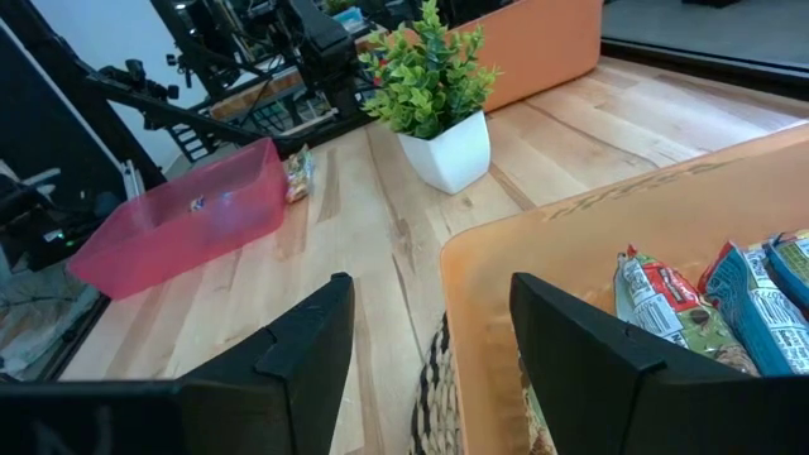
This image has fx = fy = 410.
lateral move to align with the white pot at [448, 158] ... 1.2 in to the right
lateral move to align with the pink bin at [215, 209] ... 8.9 in to the left
lateral move to align with the pale orange tray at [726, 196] ... 6.3 in to the right
the pink bin z-depth ... 18.5 in
